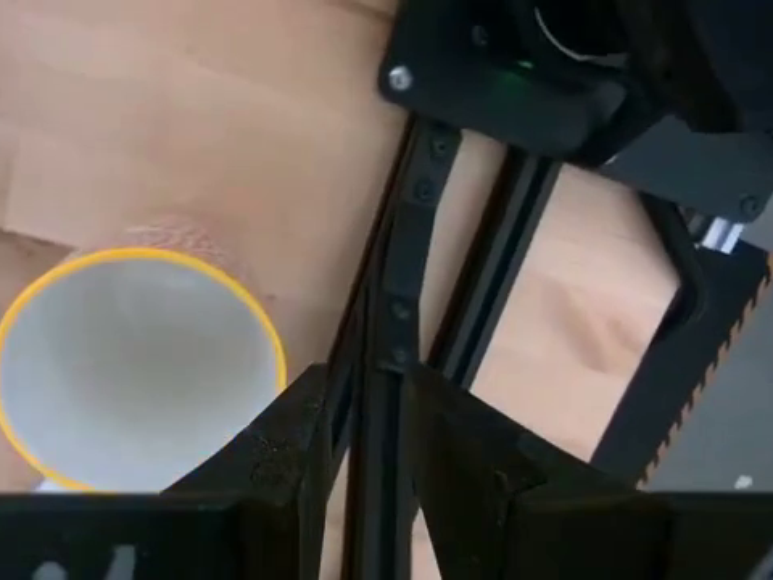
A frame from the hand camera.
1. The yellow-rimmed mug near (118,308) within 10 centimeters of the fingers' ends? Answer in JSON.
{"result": true}
